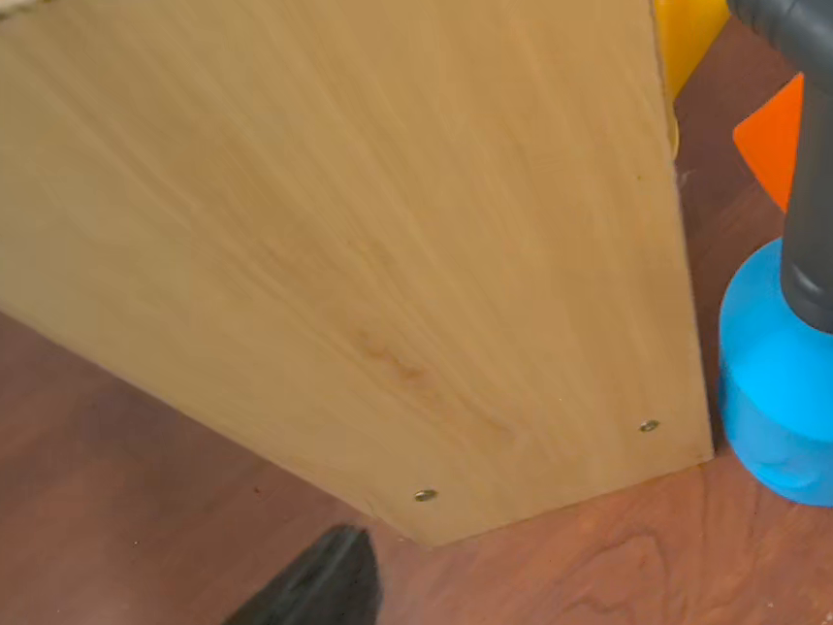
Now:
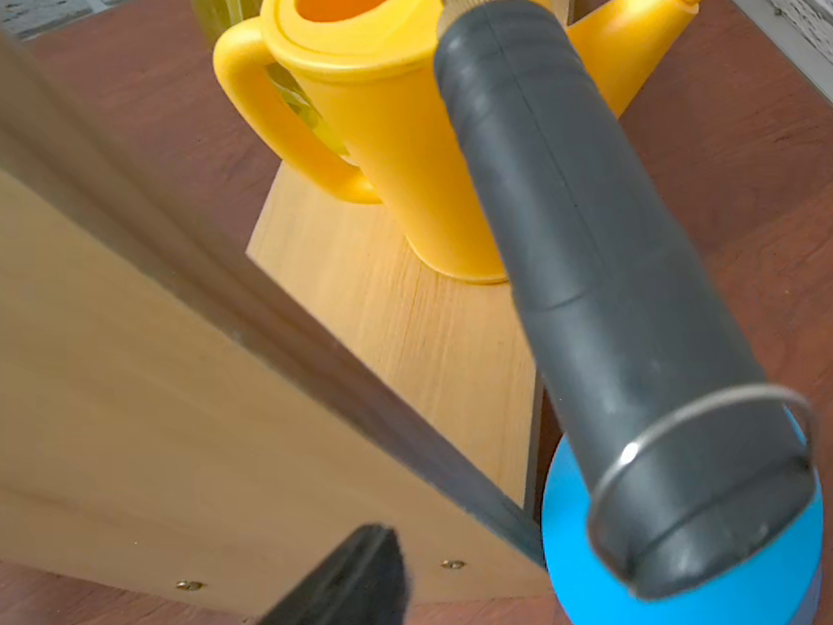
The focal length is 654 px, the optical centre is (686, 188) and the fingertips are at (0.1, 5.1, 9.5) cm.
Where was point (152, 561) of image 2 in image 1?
[412, 460]
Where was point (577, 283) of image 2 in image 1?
out of view
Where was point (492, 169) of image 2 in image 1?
[810, 35]
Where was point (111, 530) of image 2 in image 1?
[420, 417]
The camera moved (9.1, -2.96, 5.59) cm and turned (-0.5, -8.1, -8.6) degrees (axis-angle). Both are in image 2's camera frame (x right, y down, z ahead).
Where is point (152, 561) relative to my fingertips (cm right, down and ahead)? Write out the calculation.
Match in image 1: (412, 460)
Lens distortion: small
With the camera's turn undone = (412, 460) rotated by (0.5, 8.1, 8.6) degrees = (481, 405)
Parallax in x = 481 − 152 = 329 px
Pixels from centre = 481 − 686 = -205 px
Depth = (focal length × move right − pixels from centre × move ahead) ÷ parallax = (654 × 9.1 − (-205) × 5.59) ÷ 329 = (5951.4 − (-1145.95)) ÷ 329 = 7097.35 ÷ 329 = 21.6 cm
Right of the camera ≈ -17.6 cm
Down from the camera ≈ 11.5 cm
Offset = (right, down, depth) − fingertips = (-17.6, 11.5, 21.6) − (0.1, 5.1, 9.5) = (-17.7, 6.4, 12.1) cm
If I closed now, would that point be between the fingertips? no
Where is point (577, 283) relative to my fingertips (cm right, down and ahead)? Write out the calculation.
Match in image 1: out of view, so can't triangulate
Estimated depth ≈ 8.8 cm
Right of the camera = (x − centre x) × depth ÷ focal length = (577 − 686) × 8.8 ÷ 654 = -1.5 cm
Down from the camera = (y − centre y) × depth ÷ focal length = (283 − 188) × 8.8 ÷ 654 = 1.3 cm
Offset = (right, down, depth) − fingertips = (-1.5, 1.3, 8.8) − (0.1, 5.1, 9.5) = (-1.6, -3.8, -0.7) cm
If I closed now, would that point be between the fingertips? no
